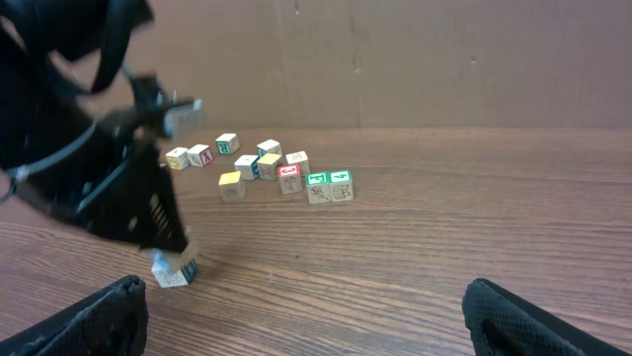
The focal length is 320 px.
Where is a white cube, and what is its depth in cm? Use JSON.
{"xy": [179, 162], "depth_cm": 57.8}
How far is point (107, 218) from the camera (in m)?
0.201
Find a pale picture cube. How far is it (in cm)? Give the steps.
Position in the image: (290, 181)
Endpoints: (288, 165), (292, 192)
Span in the image = √((292 - 288)² + (192 - 165)²) = 27 px
Real span ≈ 4.0 cm
Distance = focal length · real span / span in the image = 320 · 4.0 / 27 = 47.4 cm
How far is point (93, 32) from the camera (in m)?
0.177
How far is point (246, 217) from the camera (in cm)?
43.2
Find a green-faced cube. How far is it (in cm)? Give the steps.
Position in the image: (341, 181)
Endpoints: (339, 171), (342, 200)
Span in the image = √((342 - 339)² + (200 - 171)²) = 29 px
Real span ≈ 3.8 cm
Distance = focal length · real span / span in the image = 320 · 3.8 / 29 = 41.9 cm
